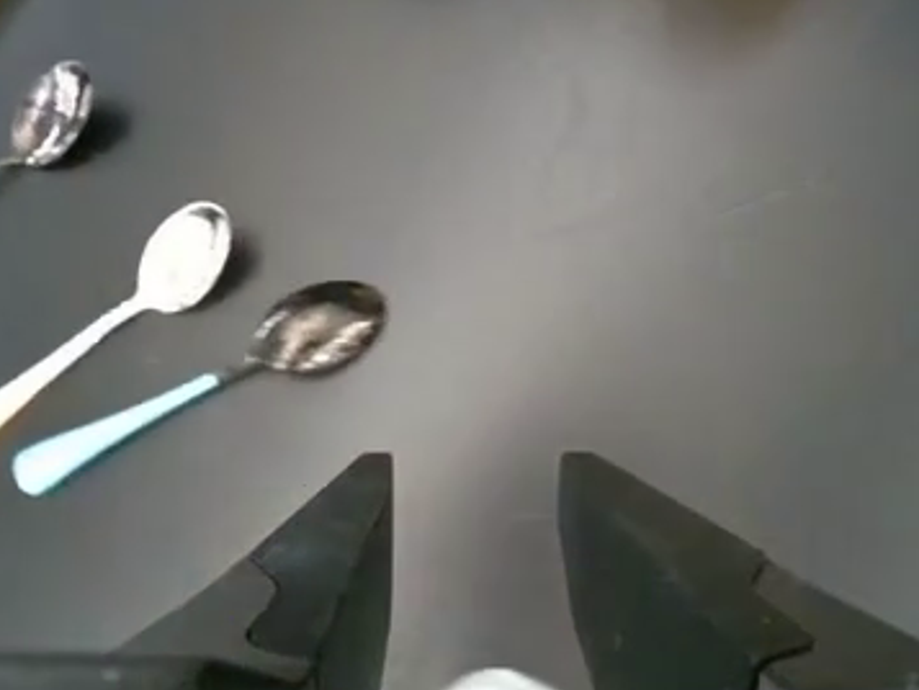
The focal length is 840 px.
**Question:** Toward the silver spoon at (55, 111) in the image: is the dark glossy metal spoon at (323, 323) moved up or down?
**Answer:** up

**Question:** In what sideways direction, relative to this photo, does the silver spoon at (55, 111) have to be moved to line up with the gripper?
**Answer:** right

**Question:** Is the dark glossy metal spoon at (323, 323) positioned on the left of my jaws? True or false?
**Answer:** True

